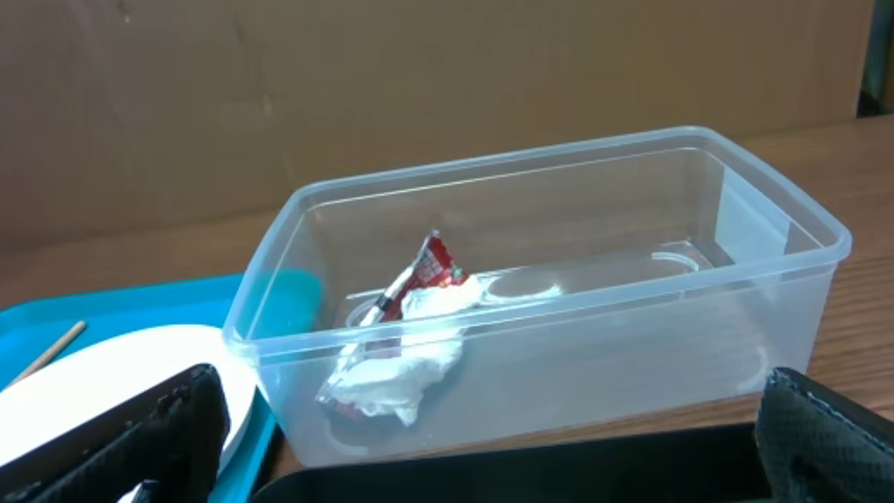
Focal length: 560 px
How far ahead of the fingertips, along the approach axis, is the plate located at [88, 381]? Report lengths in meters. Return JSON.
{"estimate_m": 0.209}

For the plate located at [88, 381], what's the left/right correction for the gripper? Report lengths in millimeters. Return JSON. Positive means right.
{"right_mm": -270}

